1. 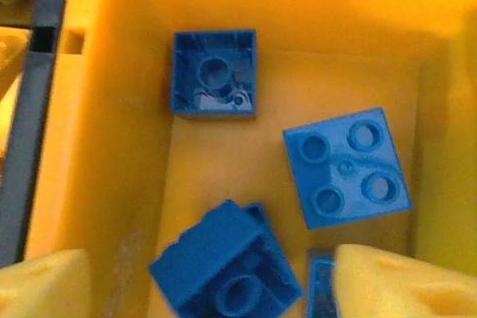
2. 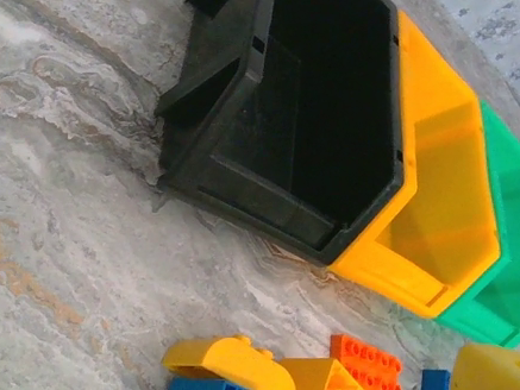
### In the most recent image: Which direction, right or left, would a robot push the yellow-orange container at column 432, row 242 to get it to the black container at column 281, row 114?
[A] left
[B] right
[A] left

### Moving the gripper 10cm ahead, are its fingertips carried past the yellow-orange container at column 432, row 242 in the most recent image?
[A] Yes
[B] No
[B] No

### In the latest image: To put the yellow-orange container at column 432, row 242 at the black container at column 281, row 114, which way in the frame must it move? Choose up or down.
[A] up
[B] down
[A] up

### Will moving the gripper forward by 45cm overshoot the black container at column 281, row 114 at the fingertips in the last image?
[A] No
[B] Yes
[B] Yes

